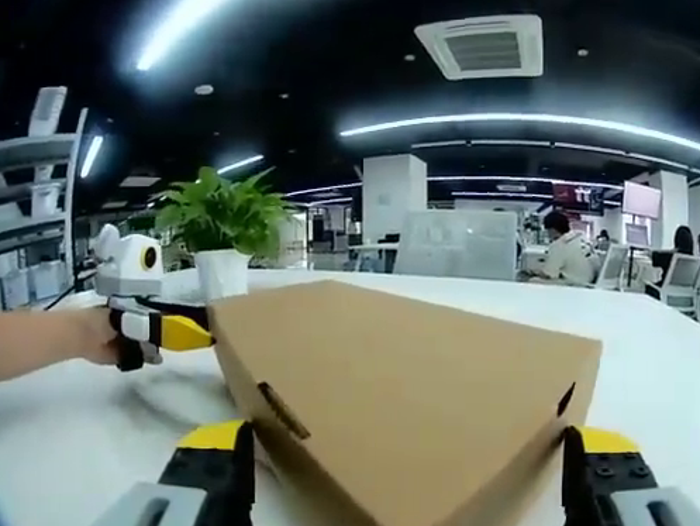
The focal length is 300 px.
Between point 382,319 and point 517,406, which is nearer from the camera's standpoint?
point 517,406

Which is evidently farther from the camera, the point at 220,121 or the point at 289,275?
the point at 220,121

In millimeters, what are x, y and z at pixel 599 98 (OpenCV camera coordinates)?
(2669, -2040, 2068)

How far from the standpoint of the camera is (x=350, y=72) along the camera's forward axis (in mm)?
2637

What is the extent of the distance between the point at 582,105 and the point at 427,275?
3414 mm

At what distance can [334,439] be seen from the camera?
7.9 centimetres

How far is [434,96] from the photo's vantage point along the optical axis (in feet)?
9.948

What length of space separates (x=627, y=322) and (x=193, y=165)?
19.919 ft

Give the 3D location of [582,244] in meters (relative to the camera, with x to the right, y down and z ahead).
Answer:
(1.863, -0.207, 1.869)

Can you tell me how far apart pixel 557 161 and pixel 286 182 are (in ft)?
17.452

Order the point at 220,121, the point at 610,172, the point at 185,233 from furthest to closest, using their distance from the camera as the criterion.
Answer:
the point at 610,172 > the point at 220,121 > the point at 185,233

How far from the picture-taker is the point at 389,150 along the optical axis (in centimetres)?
519.6

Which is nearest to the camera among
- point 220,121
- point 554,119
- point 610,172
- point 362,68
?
point 362,68

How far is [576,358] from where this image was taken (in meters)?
0.101

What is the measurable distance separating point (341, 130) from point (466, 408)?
14.866ft

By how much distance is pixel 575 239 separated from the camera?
6.277 ft

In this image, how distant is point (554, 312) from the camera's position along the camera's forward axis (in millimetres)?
487

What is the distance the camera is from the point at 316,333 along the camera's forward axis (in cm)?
16.9

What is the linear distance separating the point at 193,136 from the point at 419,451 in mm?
4799

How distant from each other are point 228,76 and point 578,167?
239.45 inches

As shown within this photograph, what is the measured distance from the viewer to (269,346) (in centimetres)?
15.1

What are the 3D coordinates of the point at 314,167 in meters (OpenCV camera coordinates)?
(-0.715, -1.850, 5.511)

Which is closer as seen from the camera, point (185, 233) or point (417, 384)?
point (417, 384)
